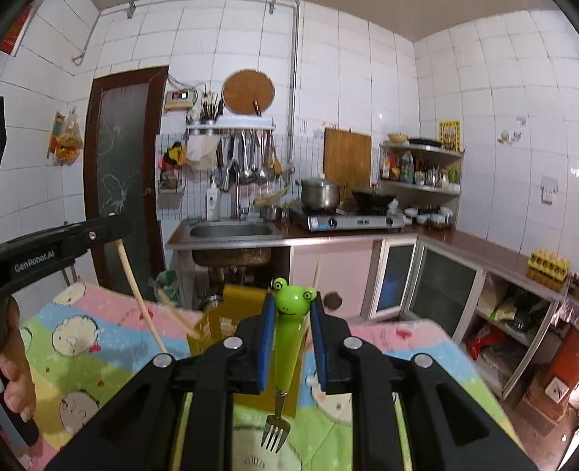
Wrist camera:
- Point 320,116 from point 368,48, distance? Measure in meters.
- approx. 0.94 metres
- Depth-wise, which is further back, point 268,319 or point 450,214?
- point 450,214
- Distance of point 320,116 from camera < 0.8 metres?
- no
- How much distance separates the camera from point 465,314? Measure in meters.
- approx. 1.03 metres
- Point 368,48 is how far from the camera? Measure in meters.
- approx. 1.54 metres
- Point 350,263 is how far from the camera? Measure in meters.
- approx. 1.37 metres
- Find out if point 268,271 is farther than 2.2 metres from the camera
- no
